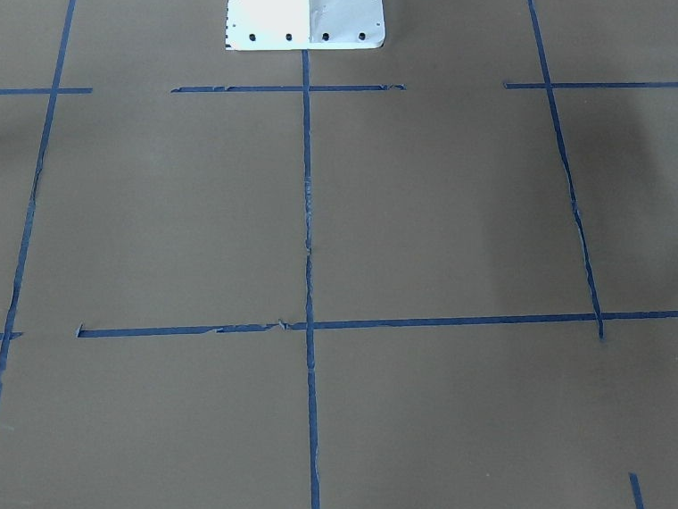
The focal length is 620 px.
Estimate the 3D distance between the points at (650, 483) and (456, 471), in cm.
24.3
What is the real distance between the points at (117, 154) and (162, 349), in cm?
31.7
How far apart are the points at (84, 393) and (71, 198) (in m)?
0.29
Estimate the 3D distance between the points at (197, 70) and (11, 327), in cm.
47.8
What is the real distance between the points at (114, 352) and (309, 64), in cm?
54.1
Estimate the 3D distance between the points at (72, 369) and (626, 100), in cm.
93.2
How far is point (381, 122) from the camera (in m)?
0.98
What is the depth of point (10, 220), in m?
0.88
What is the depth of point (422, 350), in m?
0.82
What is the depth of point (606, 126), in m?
0.99
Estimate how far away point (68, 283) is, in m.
0.85
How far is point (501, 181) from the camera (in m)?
0.94
